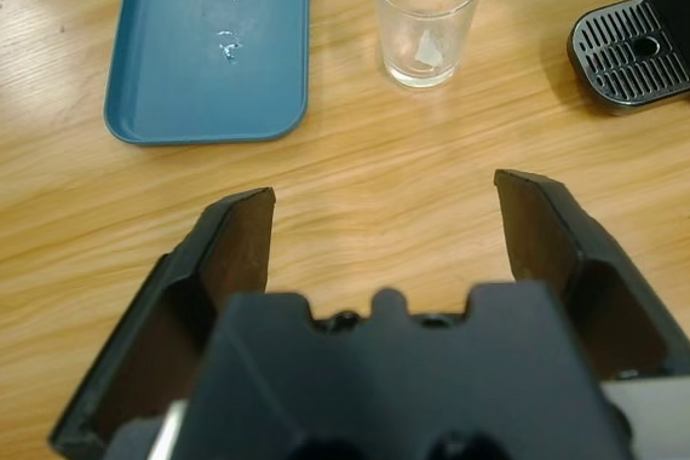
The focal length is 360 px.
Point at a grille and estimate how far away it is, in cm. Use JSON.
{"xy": [622, 46], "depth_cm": 26.8}
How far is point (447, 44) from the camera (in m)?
0.250
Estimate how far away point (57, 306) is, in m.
0.277
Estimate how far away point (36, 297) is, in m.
0.279
